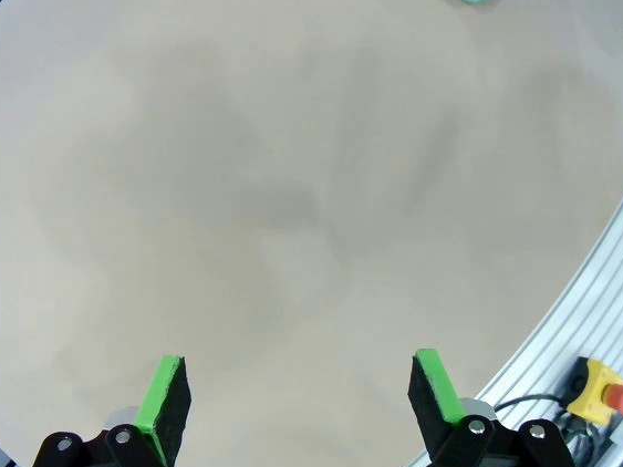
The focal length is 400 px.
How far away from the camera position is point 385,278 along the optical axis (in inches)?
12.06

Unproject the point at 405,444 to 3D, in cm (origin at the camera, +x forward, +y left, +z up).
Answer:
(31.9, -8.6, -18.7)

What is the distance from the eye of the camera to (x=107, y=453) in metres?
0.09

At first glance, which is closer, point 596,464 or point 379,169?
point 379,169

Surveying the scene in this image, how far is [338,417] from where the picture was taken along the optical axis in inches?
12.31

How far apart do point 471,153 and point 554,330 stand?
0.32 m

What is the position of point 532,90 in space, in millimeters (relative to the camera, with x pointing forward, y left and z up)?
(304, -196, 128)

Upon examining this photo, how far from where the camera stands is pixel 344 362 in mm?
309

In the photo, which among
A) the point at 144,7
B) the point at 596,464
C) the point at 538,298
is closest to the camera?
the point at 144,7

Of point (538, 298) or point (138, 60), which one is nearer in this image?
point (138, 60)

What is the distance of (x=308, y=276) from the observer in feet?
0.99

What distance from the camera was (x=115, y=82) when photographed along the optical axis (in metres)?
0.28

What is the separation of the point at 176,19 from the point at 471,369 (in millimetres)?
384

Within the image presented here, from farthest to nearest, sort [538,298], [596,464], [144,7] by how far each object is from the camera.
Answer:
[596,464] > [538,298] > [144,7]

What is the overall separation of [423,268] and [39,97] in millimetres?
354

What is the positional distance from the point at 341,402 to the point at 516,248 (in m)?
0.20

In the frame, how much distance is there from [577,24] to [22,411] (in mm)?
671

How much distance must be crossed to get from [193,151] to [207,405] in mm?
206

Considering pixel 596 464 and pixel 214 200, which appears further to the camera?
pixel 596 464

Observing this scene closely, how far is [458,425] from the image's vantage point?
0.310ft

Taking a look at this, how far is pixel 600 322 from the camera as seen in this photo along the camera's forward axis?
47.2cm

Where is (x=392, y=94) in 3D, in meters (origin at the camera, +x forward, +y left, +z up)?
(0.296, -0.063, 0.108)

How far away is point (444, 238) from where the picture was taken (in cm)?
30.7
